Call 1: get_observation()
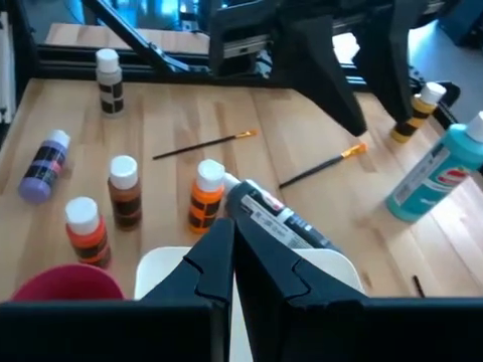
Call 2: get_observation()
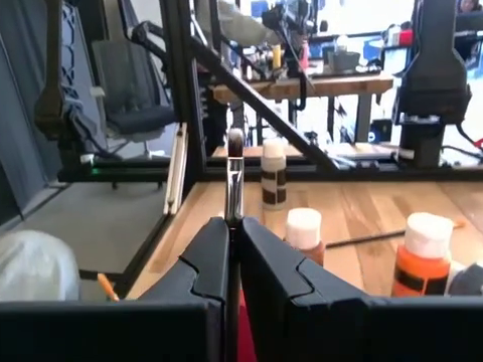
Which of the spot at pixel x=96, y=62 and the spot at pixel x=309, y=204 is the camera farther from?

spot at pixel x=96, y=62

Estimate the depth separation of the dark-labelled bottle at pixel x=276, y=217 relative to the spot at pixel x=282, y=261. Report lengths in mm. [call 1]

292

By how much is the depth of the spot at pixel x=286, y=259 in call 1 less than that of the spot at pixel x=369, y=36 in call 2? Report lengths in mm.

3905

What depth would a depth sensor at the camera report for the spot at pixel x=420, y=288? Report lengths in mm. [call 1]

406

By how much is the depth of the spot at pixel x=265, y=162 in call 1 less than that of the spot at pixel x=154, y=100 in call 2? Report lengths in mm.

2240

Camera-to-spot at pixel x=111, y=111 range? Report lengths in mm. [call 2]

2552

